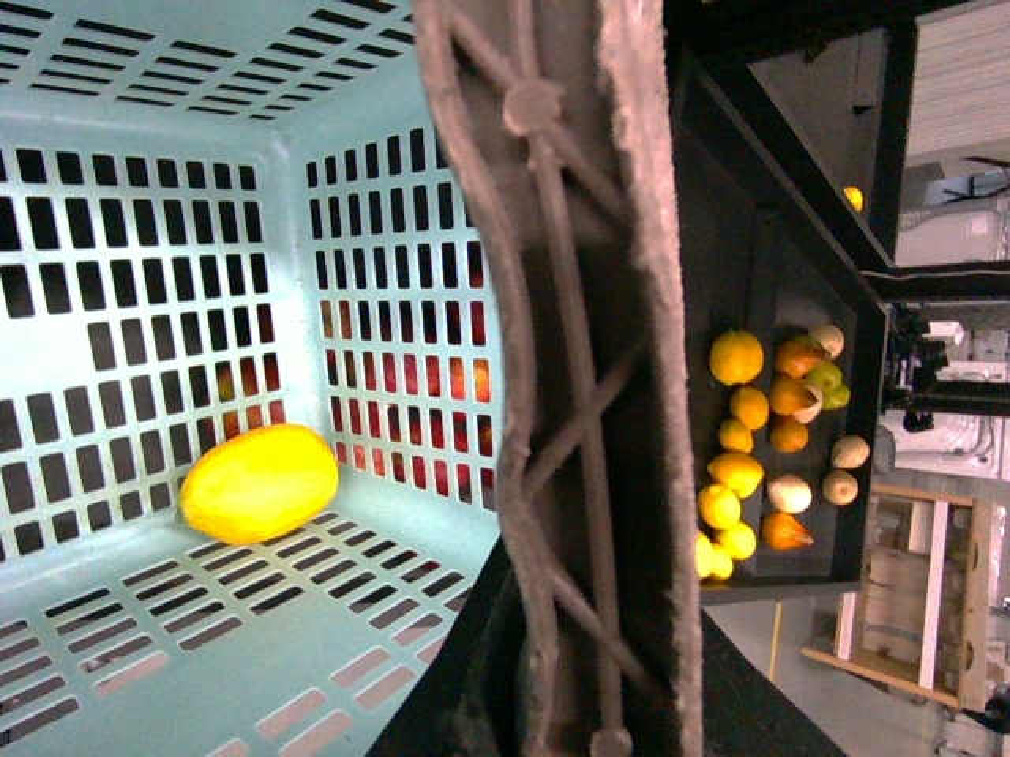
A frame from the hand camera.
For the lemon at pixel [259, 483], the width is 5.6 cm.
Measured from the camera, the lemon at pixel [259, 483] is 31.3 cm away.
